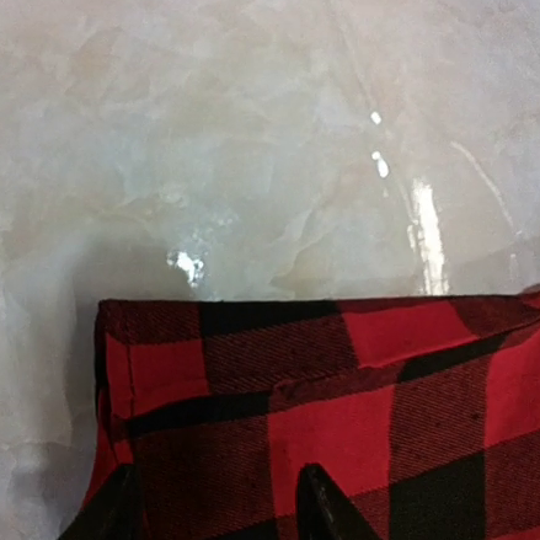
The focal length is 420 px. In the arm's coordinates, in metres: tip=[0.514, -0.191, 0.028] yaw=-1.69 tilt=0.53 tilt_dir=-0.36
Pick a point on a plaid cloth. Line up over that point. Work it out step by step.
Plaid cloth: at (458, 415)
Going straight down, the gripper lands at: (210, 457)
Error right in the picture: about 0.084 m
Error up in the picture: about 0.005 m
Picture right, in the arm's axes = (cos(yaw), sin(yaw)) = (cos(-1.69), sin(-1.69)) = (-0.119, -0.993)
Picture up, in the arm's axes = (-sin(yaw), cos(yaw)) = (0.993, -0.119)
Move = error right * picture right + error up * picture up = 0.084 * (-0.119, -0.993) + 0.005 * (0.993, -0.119) = (-0.005, -0.084) m
New position = tip + move = (0.514, -0.191) + (-0.005, -0.084) = (0.509, -0.275) m
Length of the move = sqrt((-0.005)^2 + (-0.084)^2) = 0.084 m
Lined up already (within 0.02 m)? 0.084 >= 0.02, so no
